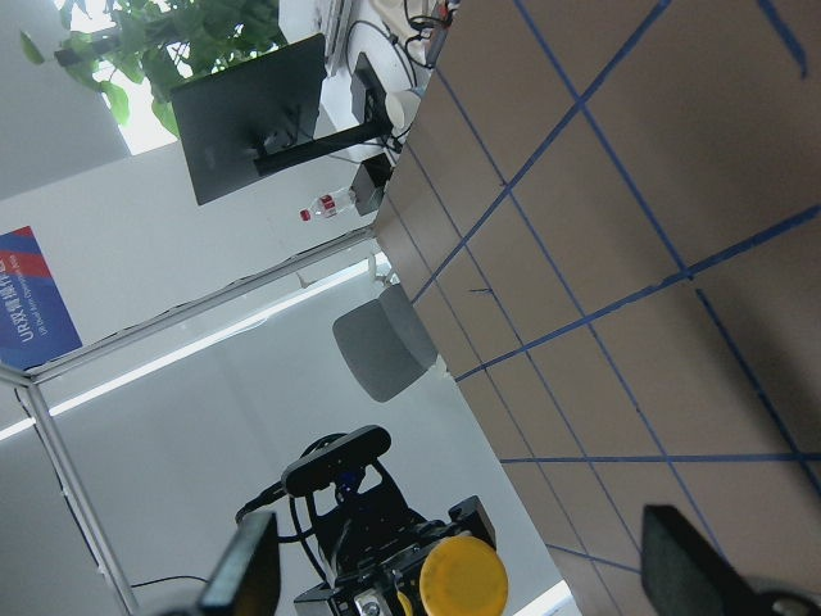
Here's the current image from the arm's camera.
Is the yellow button seen at (463, 578) beyond where the jaws end up after a 9.9 inches advance along their pointing direction? (yes/no)
no
Is the gripper currently to the right of the yellow button seen at (463, 578), so that it must move left? (yes/no)
no
